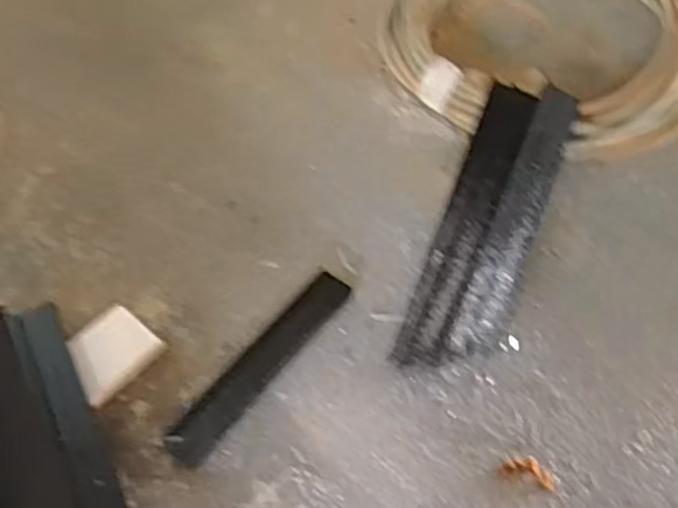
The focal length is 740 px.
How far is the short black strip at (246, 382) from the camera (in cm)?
79.8
